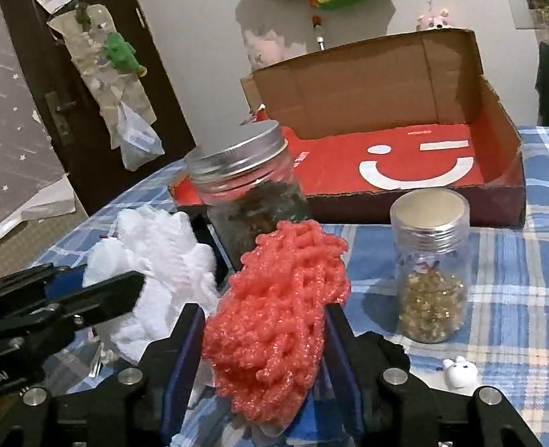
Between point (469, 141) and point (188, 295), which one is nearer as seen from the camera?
point (188, 295)

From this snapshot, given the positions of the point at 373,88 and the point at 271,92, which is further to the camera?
the point at 271,92

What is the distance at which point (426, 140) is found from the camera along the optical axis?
0.40 meters

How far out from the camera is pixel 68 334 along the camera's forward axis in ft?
0.39

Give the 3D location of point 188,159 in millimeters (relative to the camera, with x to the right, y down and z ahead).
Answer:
(-44, -33, 166)

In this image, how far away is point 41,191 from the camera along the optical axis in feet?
3.54

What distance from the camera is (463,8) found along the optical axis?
0.90m

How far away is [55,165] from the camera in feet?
3.71

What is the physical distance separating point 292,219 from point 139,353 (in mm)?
104

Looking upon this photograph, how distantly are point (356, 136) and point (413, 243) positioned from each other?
36.9cm

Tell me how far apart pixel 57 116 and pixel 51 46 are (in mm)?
348

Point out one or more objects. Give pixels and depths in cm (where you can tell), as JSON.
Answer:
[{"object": "white pouf", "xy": [154, 277], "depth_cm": 15.3}, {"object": "coral-red foam net", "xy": [279, 309]}, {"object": "smaller jar", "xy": [431, 267], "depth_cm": 14.2}, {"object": "metal lid", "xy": [240, 150], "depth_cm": 15.2}]

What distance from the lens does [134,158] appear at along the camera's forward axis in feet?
4.71

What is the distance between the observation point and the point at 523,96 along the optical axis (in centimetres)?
96.5

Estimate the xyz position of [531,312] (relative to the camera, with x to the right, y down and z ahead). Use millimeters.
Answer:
(154, 52, 147)

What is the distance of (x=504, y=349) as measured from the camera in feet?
0.45

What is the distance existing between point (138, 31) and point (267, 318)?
191.5 centimetres

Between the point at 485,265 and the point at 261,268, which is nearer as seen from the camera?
the point at 261,268
